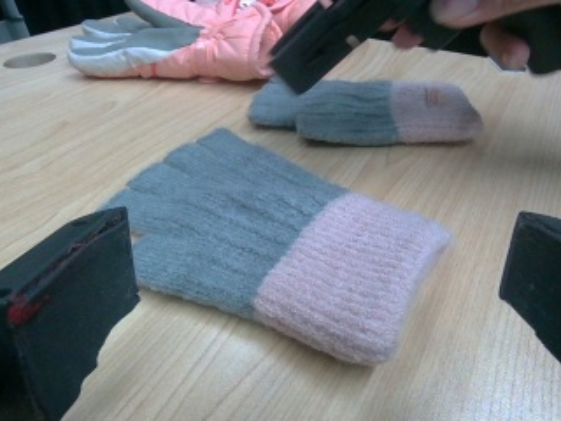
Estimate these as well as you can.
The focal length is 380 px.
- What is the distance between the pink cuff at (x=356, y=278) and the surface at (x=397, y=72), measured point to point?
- about 27.6 cm
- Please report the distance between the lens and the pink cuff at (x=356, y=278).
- about 14.3 cm
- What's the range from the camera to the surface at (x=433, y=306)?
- about 15.3 cm
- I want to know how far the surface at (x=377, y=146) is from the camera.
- about 25.2 cm
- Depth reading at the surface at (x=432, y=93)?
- about 27.3 cm
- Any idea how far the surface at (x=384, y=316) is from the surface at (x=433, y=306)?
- about 3.6 cm
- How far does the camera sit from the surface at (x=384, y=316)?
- about 12.9 cm
